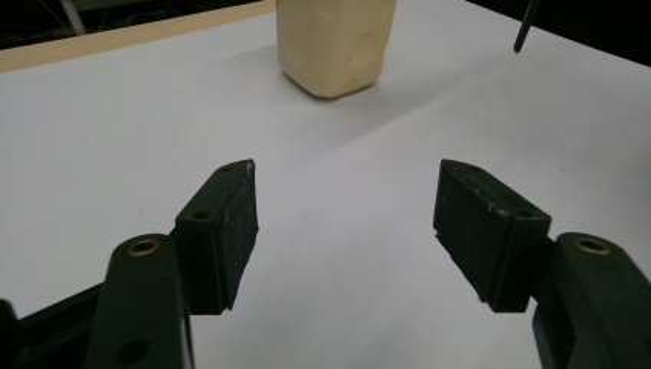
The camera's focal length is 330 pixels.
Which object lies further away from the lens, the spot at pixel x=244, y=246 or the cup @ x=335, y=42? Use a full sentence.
For the spot at pixel x=244, y=246 versus the cup @ x=335, y=42, the deeper object is the cup @ x=335, y=42.
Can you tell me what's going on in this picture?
Two black gripper jaws are spread open over a white tabletop, with a cream-coloured container standing just beyond them.
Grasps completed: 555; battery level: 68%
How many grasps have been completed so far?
555 grasps have been completed.
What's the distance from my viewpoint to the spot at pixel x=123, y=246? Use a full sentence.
From the viewpoint of this photo, the spot at pixel x=123, y=246 is 72 mm away.
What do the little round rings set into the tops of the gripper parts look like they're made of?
Brass-coloured metal
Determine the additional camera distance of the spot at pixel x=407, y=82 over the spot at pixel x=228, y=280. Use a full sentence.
The spot at pixel x=407, y=82 is more remote from the camera than the spot at pixel x=228, y=280 by 260 mm.
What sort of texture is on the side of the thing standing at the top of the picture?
Shallow round dimples
